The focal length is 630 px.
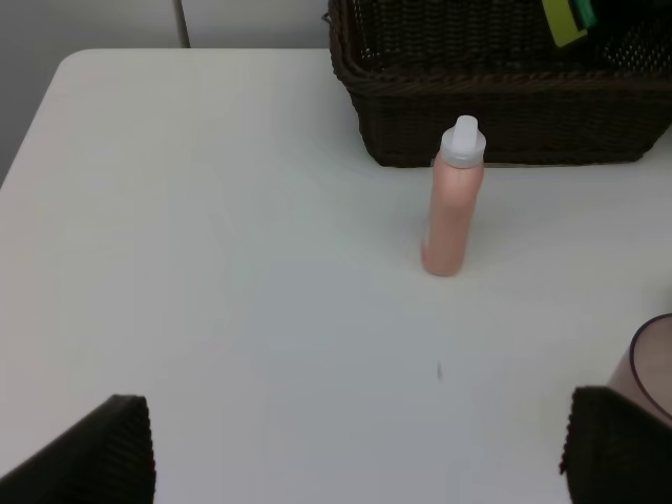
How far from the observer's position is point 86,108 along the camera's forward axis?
1.943 ft

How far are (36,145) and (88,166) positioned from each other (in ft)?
0.190

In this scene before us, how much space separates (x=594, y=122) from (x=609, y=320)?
158mm

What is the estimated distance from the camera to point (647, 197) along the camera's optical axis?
20.44 inches

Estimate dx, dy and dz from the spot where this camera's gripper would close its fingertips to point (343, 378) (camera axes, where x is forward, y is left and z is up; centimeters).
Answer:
(28.7, 0.2, -4.9)

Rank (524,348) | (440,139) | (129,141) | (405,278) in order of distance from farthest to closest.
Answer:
(129,141) > (440,139) > (405,278) > (524,348)

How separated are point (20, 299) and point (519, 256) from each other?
36.1 centimetres

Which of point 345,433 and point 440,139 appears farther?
point 440,139

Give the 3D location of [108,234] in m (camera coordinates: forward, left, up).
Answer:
(0.492, 0.179, 0.016)

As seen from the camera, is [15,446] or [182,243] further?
[182,243]

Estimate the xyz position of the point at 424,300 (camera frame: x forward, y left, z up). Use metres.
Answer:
(0.452, -0.059, -0.032)

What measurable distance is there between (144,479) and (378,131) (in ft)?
1.374

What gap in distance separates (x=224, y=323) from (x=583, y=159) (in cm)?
32.5

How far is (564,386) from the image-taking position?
1.338ft

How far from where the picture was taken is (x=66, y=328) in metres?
0.436

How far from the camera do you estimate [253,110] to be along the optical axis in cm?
59.4

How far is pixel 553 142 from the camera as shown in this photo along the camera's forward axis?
517mm

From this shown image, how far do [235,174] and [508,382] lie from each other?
0.278m

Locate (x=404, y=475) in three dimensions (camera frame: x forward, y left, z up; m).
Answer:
(0.369, -0.036, -0.127)

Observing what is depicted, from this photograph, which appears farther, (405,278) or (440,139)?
(440,139)

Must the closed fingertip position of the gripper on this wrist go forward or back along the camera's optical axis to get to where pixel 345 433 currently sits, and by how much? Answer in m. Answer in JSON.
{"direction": "forward", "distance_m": 0.262}

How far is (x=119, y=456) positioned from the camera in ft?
0.345

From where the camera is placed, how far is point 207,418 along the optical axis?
392mm

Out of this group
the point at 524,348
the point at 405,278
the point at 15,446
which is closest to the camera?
the point at 15,446

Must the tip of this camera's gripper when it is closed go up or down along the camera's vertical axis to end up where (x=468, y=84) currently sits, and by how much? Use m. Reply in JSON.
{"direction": "up", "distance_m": 0.153}

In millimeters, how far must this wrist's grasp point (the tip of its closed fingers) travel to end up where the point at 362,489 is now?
261

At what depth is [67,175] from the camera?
534mm
